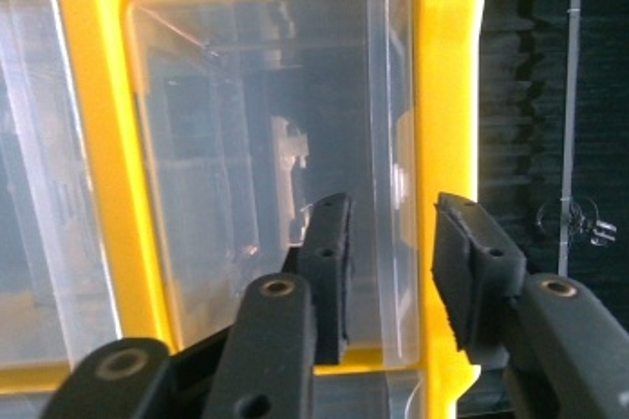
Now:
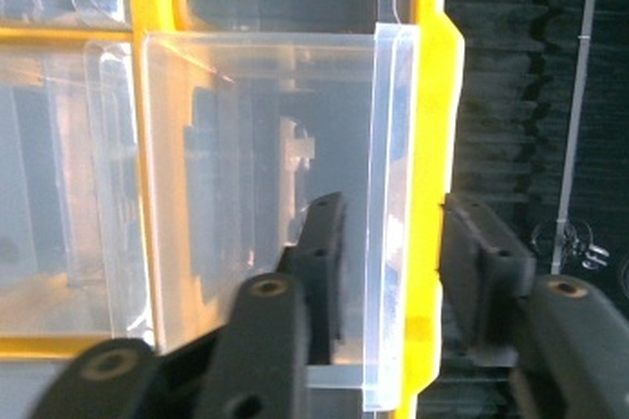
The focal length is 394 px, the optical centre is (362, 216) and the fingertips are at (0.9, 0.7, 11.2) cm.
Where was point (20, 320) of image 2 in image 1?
out of view
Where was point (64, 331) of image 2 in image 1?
[34, 358]
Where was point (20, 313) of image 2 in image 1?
out of view
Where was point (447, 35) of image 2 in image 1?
out of view
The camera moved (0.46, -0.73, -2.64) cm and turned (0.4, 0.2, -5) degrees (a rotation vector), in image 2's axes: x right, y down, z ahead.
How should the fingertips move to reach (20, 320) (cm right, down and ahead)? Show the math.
Same point in image 1: out of view, so can't triangulate
Depth by eye ~ 16.1 cm
Right of the camera = (x - centre x) * depth / focal length = (20 - 362) * 16.1 / 394 = -14.0 cm
Down from the camera = (y - centre y) * depth / focal length = (320 - 216) * 16.1 / 394 = 4.2 cm
Offset = (right, down, depth) - fingertips = (-14.0, 4.2, 16.1) - (0.9, 0.7, 11.2) = (-14.9, 3.5, 4.9) cm
If I closed now, would that point be between the fingertips? no
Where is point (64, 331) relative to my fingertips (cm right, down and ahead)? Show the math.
Same point in image 1: (34, 358)
Lens distortion: small
Without the rotation = (34, 358) rotated by (-0.4, -0.2, 5) degrees = (20, 332)
Parallax in x = 20 - 64 = -44 px
Pixels from centre = 20 - 362 = -342 px
Depth = (focal length * move right - pixels from centre * move ahead) / parallax = (394 * 0.46 - (-342) * (-2.64)) / (-44) = (181.24 - 902.88) / (-44) = -721.64 / (-44) = 16.4 cm
Right of the camera ~ -12.6 cm
Down from the camera ~ 4.8 cm
Offset = (right, down, depth) - fingertips = (-12.6, 4.8, 16.4) - (0.9, 0.7, 11.2) = (-13.5, 4.1, 5.2) cm
If I closed now, would that point be between the fingertips? no
